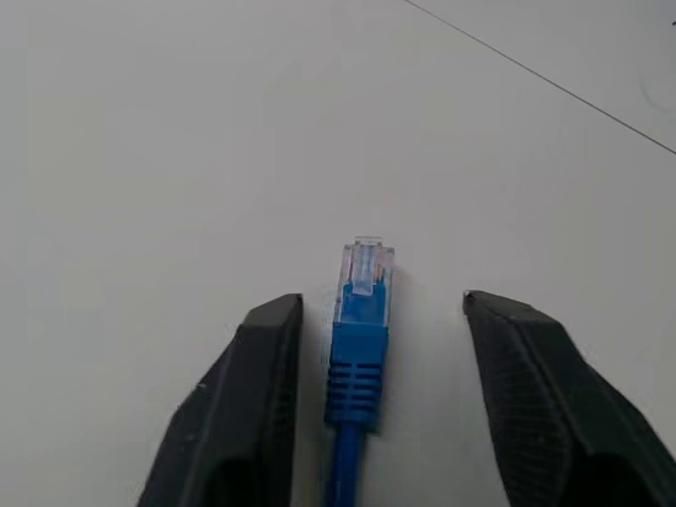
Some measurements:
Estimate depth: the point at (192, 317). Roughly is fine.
~10 centimetres
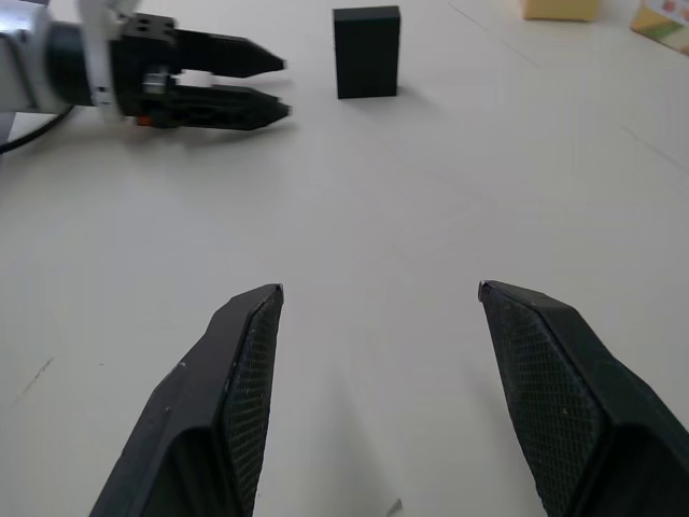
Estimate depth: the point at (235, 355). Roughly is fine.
~7 centimetres
